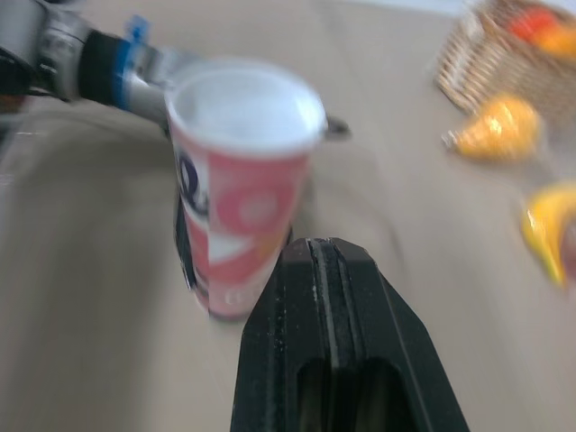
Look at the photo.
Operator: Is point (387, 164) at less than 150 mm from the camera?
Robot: No
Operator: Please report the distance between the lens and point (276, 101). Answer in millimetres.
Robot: 167
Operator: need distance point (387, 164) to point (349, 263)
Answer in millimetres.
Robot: 324
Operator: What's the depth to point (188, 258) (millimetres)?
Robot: 211
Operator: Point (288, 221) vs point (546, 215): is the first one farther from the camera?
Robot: No
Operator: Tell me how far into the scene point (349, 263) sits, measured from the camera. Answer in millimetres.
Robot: 72
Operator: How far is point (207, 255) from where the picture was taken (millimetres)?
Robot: 188
